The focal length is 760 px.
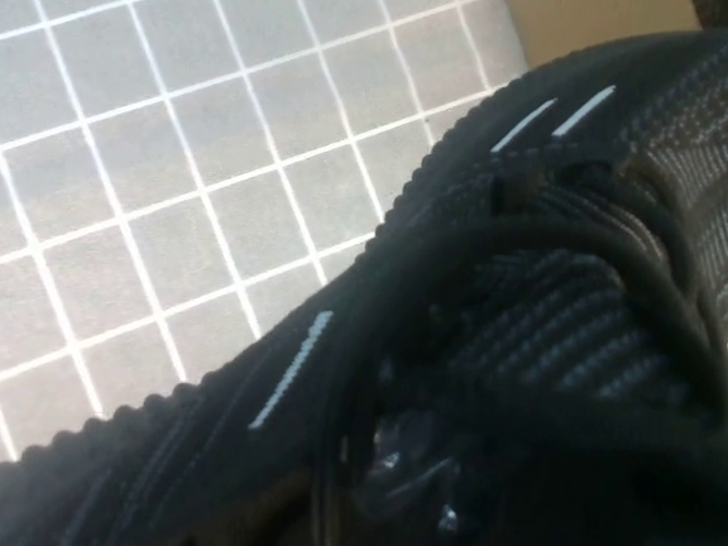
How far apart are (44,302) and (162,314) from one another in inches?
1.99

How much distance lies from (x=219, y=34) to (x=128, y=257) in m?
0.116

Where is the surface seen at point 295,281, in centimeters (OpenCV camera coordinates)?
(-3.3, 0.4, 36.5)

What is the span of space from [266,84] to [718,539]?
32.6 centimetres

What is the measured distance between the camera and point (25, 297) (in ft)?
1.109

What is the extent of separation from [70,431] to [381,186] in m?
0.184

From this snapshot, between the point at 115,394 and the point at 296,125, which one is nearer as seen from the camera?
the point at 115,394

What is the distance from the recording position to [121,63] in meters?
0.357

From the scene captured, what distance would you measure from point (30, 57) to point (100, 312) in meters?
0.120

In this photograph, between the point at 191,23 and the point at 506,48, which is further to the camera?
the point at 506,48

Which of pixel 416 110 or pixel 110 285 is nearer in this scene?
pixel 110 285

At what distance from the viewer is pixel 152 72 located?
1.181 ft

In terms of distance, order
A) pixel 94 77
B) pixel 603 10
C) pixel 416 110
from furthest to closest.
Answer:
pixel 416 110, pixel 94 77, pixel 603 10

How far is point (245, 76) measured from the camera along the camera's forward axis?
1.212 ft

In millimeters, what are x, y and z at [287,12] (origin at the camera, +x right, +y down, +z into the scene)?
(-38, -129, 377)

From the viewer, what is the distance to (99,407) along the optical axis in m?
0.340

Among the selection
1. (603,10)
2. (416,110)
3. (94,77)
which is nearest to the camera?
(603,10)

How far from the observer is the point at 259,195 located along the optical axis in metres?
0.366

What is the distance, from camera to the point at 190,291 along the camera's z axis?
1.161ft

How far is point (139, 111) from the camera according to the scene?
357 millimetres

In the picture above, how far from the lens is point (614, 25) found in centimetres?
31.9

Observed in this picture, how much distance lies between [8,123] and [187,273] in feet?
0.339

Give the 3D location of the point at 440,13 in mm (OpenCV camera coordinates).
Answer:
(39, -134, 395)
